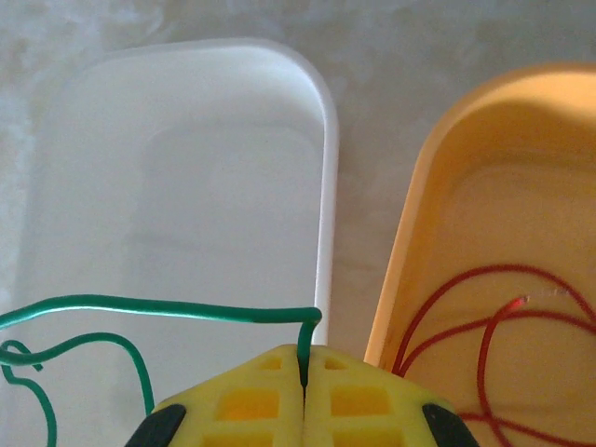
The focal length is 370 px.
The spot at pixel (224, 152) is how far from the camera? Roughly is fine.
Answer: Roughly 23 cm from the viewpoint.
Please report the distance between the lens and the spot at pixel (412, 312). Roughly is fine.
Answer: That's 19 cm.
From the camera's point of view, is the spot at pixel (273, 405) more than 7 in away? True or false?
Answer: False
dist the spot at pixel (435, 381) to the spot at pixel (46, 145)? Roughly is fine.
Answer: Approximately 24 cm.
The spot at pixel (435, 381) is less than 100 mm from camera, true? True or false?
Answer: False
